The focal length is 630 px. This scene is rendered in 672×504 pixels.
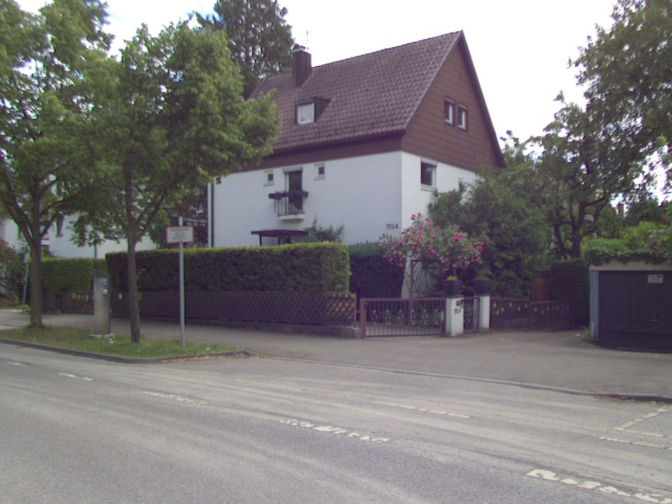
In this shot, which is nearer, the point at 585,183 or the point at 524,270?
the point at 524,270

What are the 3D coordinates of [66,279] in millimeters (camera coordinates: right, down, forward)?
(-11328, 1142, 27574)

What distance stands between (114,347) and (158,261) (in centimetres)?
709

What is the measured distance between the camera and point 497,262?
809 inches

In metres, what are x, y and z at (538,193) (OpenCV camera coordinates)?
(8.40, -2.37, 25.89)

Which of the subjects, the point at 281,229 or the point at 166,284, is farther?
the point at 281,229

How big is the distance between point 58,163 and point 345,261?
8217 millimetres

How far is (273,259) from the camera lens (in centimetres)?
1722

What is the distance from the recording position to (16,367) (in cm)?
1163

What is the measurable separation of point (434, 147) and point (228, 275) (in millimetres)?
9663

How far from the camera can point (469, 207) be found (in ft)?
68.2

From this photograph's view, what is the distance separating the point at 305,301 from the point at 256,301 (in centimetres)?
207

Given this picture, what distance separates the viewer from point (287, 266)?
54.8 ft

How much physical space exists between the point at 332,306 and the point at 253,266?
10.9 ft

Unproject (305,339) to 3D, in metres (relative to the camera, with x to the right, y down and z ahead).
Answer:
(-0.71, 2.03, 15.07)

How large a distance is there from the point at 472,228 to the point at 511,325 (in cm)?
328

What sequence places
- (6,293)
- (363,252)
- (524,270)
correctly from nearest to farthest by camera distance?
(363,252) < (524,270) < (6,293)

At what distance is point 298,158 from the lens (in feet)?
81.7

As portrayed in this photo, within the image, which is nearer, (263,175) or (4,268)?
(263,175)

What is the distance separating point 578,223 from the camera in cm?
2941

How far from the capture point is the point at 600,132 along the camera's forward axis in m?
27.5

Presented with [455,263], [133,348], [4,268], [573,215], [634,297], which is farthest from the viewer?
[4,268]

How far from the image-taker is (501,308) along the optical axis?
63.0 ft
